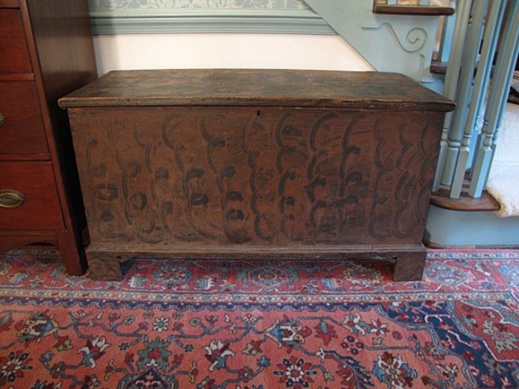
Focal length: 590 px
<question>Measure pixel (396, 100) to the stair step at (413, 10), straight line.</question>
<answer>Around 1.7ft.</answer>
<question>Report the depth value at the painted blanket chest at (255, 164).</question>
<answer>Around 6.2ft.</answer>
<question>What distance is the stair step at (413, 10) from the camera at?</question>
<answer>Around 7.0ft.</answer>
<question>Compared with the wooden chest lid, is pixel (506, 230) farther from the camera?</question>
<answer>Yes.</answer>
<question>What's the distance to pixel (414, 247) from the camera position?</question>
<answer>Around 6.6ft.</answer>
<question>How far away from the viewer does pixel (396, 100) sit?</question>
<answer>Around 5.9ft.</answer>
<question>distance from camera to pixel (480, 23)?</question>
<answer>Around 6.7ft.</answer>
